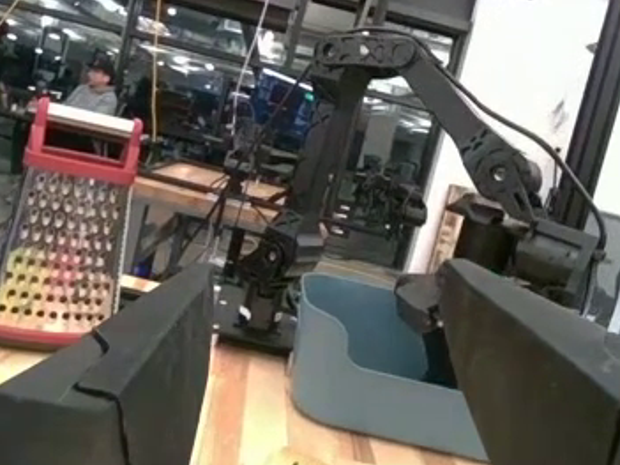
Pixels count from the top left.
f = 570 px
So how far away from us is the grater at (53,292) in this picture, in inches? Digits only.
23.8
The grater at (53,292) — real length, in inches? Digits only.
10.1
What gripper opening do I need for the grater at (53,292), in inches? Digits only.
4.7
